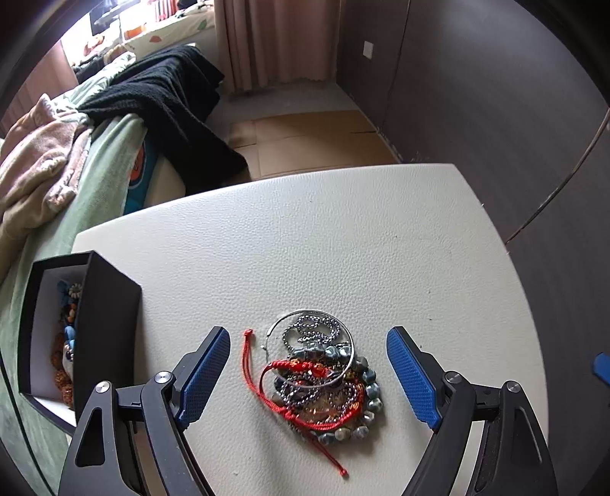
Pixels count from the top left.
For this image, determine the depth of the spot at (384, 253). Roughly is fine.
159 mm
For this image, determine the depth of the spot at (448, 297). Roughly is fine.
144 mm
For this image, determine the depth of the spot at (305, 275). Roughly is fine.
153 mm
For this image, determine the depth of the spot at (205, 112). Roughly is fine.
753 mm
For this image, determine the depth of the spot at (339, 409). Roughly is fine.
110 mm
